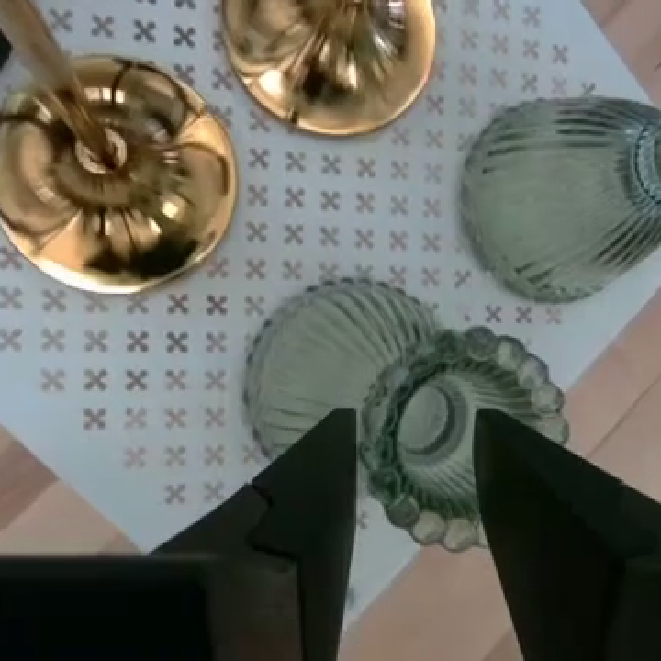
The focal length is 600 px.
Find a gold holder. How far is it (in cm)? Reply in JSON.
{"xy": [331, 56], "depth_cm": 18.1}
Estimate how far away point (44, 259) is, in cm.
16.9
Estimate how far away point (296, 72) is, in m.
0.182
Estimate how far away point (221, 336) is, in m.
0.194
